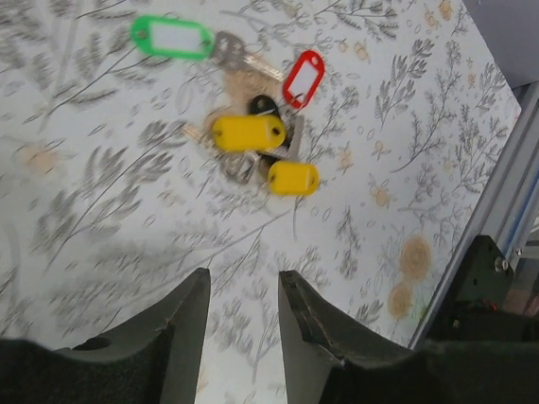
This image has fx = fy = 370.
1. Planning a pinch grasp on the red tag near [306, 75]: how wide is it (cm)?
Edge to edge, the red tag near [306, 75] spans 2.2 centimetres.
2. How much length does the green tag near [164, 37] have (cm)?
The physical length of the green tag near [164, 37] comes to roughly 4.9 centimetres.
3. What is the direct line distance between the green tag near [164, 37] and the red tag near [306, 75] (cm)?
The distance separating the green tag near [164, 37] and the red tag near [306, 75] is roughly 10.3 centimetres.
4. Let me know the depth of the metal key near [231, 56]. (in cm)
The distance between the lens and the metal key near [231, 56] is 23.5 centimetres.
